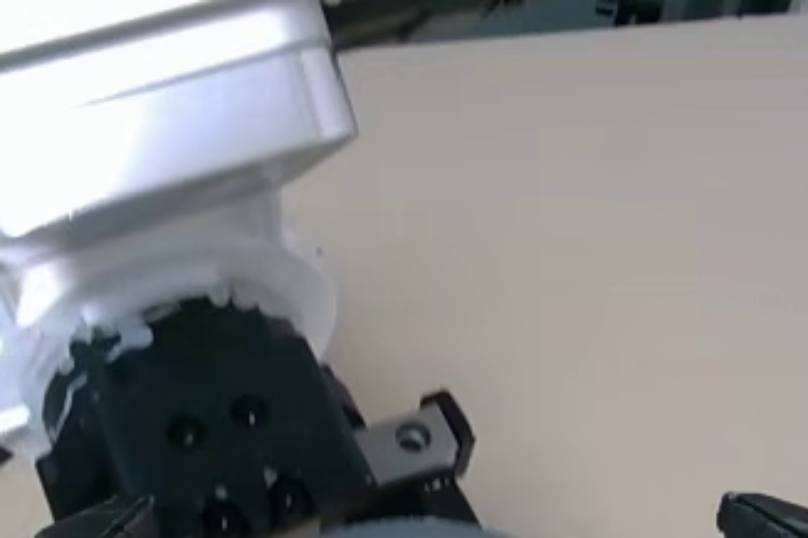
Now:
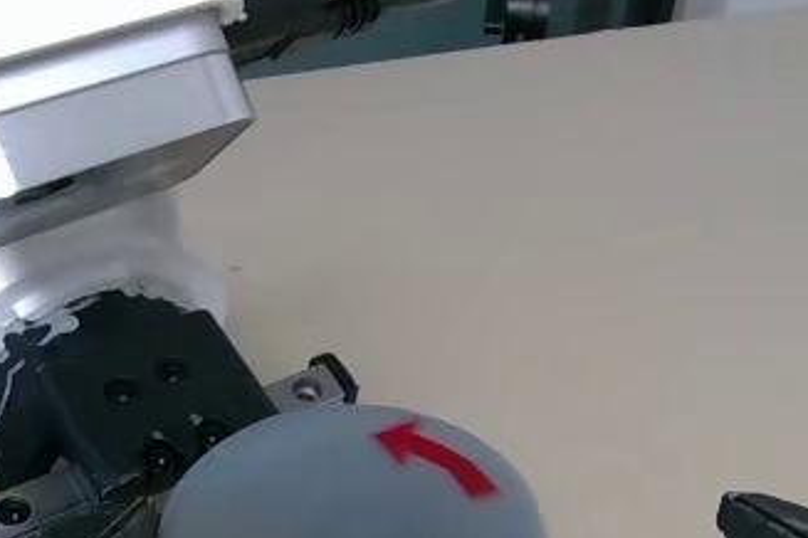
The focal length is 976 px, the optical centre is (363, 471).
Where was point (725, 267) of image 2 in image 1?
out of view
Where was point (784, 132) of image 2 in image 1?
out of view
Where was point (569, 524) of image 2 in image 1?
out of view
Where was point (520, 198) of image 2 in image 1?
[621, 196]
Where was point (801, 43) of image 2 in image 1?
out of view
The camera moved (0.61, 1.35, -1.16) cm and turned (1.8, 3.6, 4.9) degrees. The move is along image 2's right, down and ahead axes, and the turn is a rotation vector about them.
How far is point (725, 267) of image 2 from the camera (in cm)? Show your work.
Same point in image 1: out of view, so can't triangulate
Depth by eye ≈ 56.0 cm
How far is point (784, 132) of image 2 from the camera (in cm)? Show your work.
Same point in image 1: out of view, so can't triangulate
Depth by eye ≈ 69.2 cm
